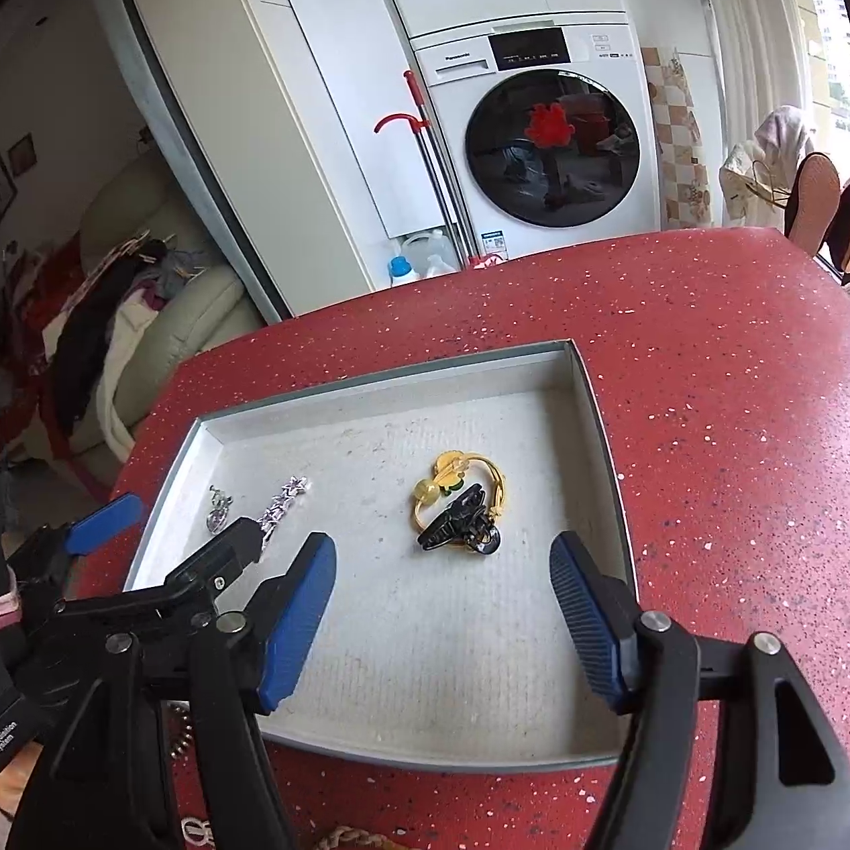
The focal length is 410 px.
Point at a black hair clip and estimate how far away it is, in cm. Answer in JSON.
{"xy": [469, 524], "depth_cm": 19.2}
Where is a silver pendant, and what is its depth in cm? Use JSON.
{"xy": [219, 497], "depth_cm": 27.5}
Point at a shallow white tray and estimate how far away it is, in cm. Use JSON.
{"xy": [443, 657], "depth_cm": 16.6}
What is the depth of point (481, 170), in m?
0.978
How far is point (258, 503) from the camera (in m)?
0.258
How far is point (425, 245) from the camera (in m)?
1.219
